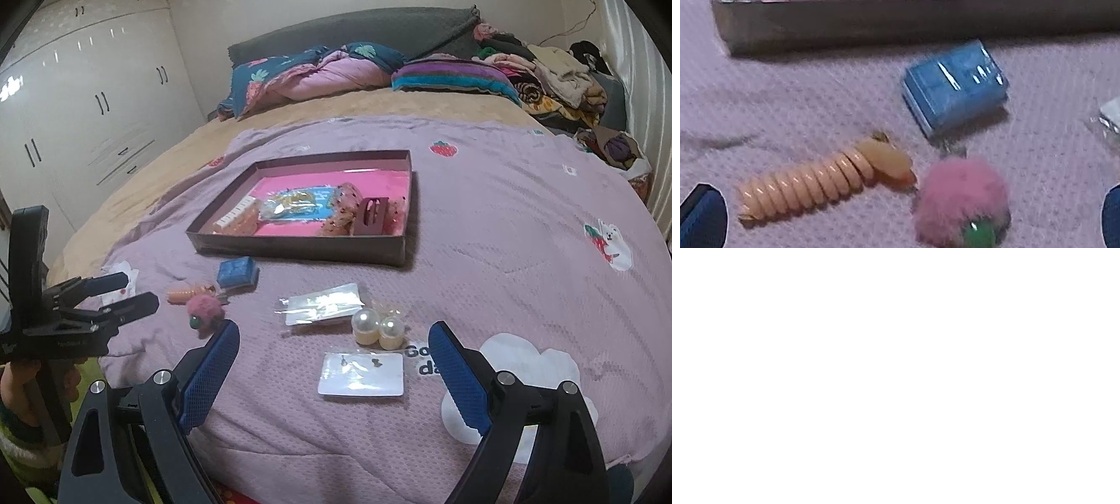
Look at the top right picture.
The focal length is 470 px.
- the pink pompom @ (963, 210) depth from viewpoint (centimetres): 16.5
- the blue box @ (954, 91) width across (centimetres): 4.6
